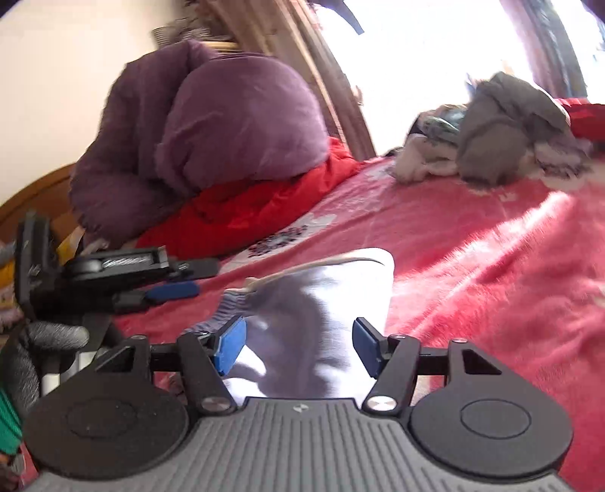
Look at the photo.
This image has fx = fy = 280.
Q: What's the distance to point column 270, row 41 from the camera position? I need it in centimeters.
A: Approximately 171.9 cm.
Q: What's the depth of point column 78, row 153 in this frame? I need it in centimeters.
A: I'd estimate 114.8 cm.
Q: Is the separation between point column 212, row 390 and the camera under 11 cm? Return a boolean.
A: true
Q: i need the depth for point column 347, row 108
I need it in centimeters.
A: It's about 188.1 cm away.
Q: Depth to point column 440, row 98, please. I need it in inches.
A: Looks like 100.9 in.
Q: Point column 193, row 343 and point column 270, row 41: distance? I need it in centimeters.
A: Best guess: 235.4 cm.
